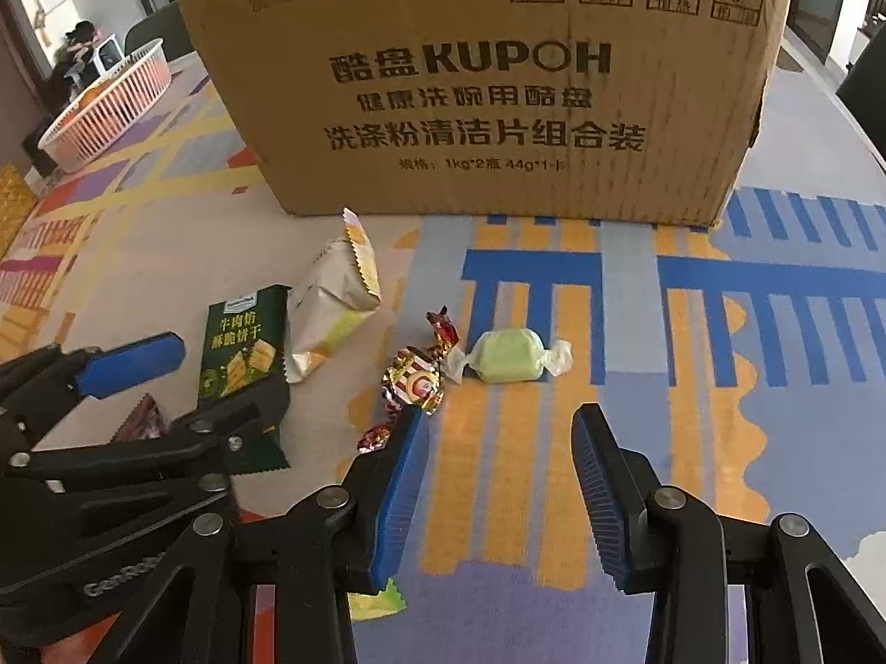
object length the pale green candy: 0.029m
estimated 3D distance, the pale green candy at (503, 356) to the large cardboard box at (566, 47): 0.112m
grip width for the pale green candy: 0.020m
